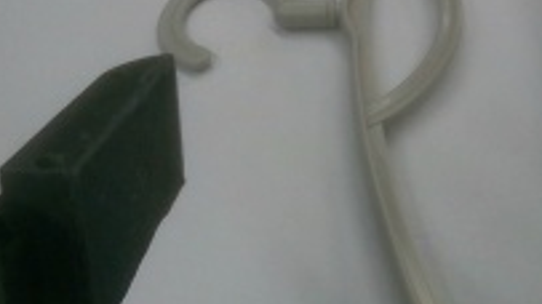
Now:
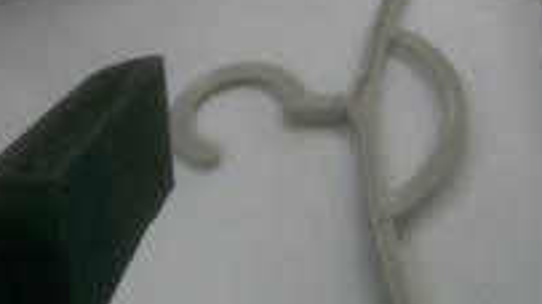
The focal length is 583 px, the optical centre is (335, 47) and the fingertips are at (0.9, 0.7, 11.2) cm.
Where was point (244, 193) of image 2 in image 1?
[236, 99]
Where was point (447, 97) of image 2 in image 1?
[442, 3]
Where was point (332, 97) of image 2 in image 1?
[324, 1]
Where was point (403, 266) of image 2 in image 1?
[391, 167]
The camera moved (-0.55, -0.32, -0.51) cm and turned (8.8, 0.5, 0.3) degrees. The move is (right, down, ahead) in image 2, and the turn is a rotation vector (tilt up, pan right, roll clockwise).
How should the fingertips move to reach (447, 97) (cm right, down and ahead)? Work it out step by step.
In image 1: (442, 3)
Lens distortion: small
Without the rotation = (442, 3) rotated by (-8.8, -0.5, -0.3) degrees = (437, 92)
Shift in x = 437 - 447 = -10 px
Pixels from centre = 437 - 335 = 102 px
Depth = (focal length × move right - pixels from centre × move ahead) / shift = (583 × (-0.55) - 102 × (-0.51)) / (-10) = (-320.65 - (-52.02)) / (-10) = -268.63 / (-10) = 26.9 cm
Right of the camera = (x - centre x) × depth / focal length = (447 - 335) × 26.9 / 583 = 5.2 cm
Down from the camera = (y - centre y) × depth / focal length = (97 - 47) × 26.9 / 583 = 2.3 cm
From the fingertips = (right, down, depth) - fingertips = (5.2, 2.3, 26.9) - (0.9, 0.7, 11.2) = (4.3, 1.6, 15.7) cm
Is that point where the fingertips would close? no
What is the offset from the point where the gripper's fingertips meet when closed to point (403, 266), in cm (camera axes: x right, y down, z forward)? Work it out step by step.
In image 1: (391, 167)
Lens distortion: small
Without the rotation = (391, 167) rotated by (-8.8, -0.5, -0.3) degrees = (389, 264)
Shift in x = 389 - 403 = -14 px
Pixels from centre = 389 - 335 = 54 px
Depth = (focal length × move right - pixels from centre × move ahead) / shift = (583 × (-0.55) - 54 × (-0.51)) / (-14) = (-320.65 - (-27.54)) / (-14) = -293.11 / (-14) = 20.9 cm
Right of the camera = (x - centre x) × depth / focal length = (403 - 335) × 20.9 / 583 = 2.4 cm
Down from the camera = (y - centre y) × depth / focal length = (266 - 47) × 20.9 / 583 = 7.9 cm
From the fingertips = (right, down, depth) - fingertips = (2.4, 7.9, 20.9) - (0.9, 0.7, 11.2) = (1.5, 7.2, 9.7) cm
Is that point where the fingertips would close? no
